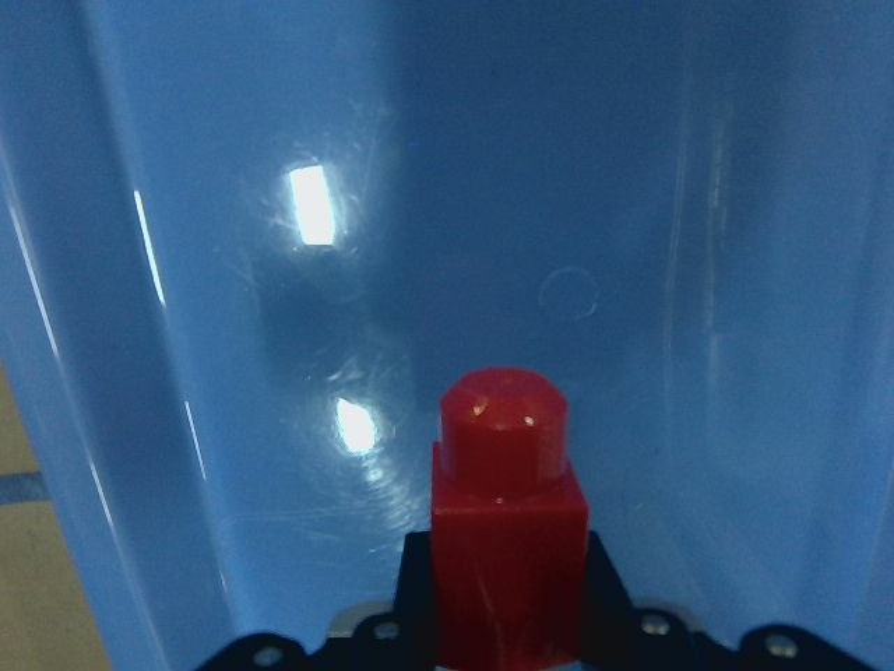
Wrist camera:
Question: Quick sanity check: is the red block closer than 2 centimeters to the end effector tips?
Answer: no

